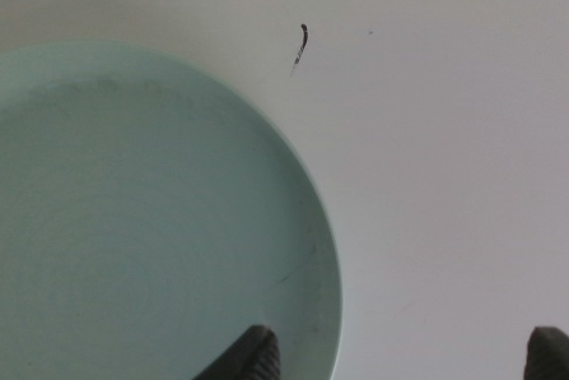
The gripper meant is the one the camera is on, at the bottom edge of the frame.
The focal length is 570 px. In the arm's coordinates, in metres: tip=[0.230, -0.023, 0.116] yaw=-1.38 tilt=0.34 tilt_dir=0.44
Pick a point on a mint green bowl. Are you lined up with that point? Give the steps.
Mint green bowl: at (149, 245)
Spot straight below the gripper: (412, 286)
Error right in the image ≈ -0.105 m
Error up in the image ≈ 0.015 m
Image right, in the arm's axes = (cos(yaw), sin(yaw)) = (cos(-1.38), sin(-1.38)) = (0.190, -0.982)
Image up, in the arm's axes = (-sin(yaw), cos(yaw)) = (0.982, 0.190)
Move = error right * image right + error up * image up = -0.105 * (0.190, -0.982) + 0.015 * (0.982, 0.190) = (-0.005, 0.106) m
Target = tip + move = (0.230, -0.023) + (-0.005, 0.106) = (0.225, 0.083) m
Length of the move = sqrt((-0.005)^2 + 0.106^2) = 0.106 m
Lined up (within 0.02 m)? 0.106 >= 0.02, so no
